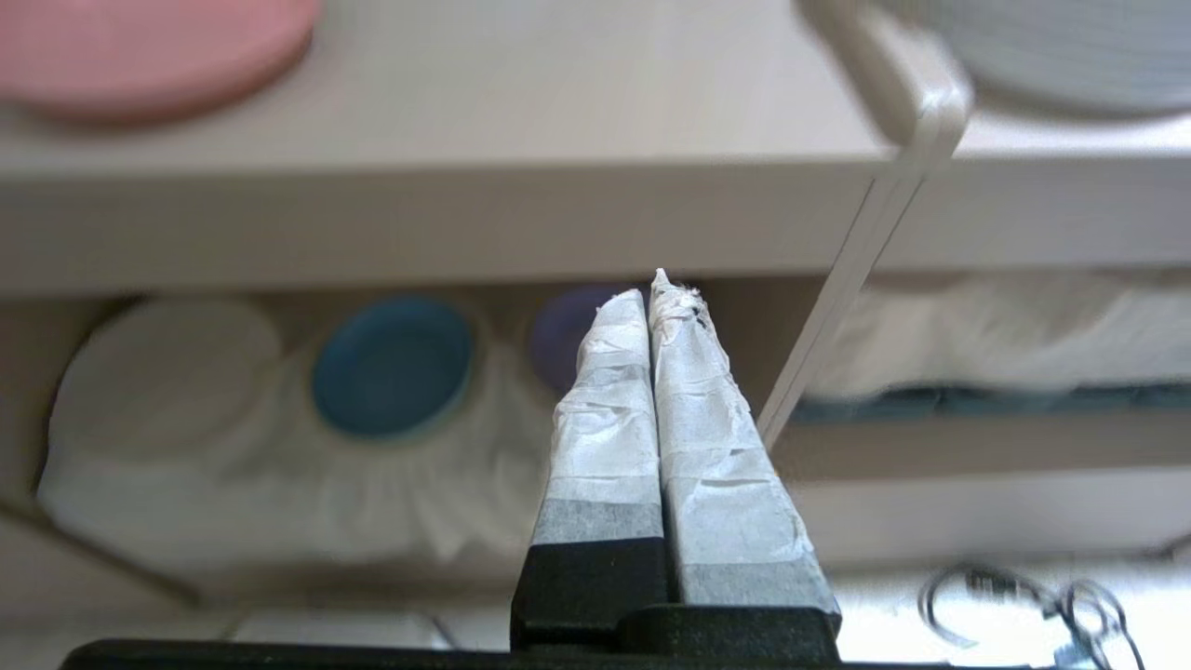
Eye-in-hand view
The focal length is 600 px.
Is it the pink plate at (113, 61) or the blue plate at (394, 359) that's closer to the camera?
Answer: the pink plate
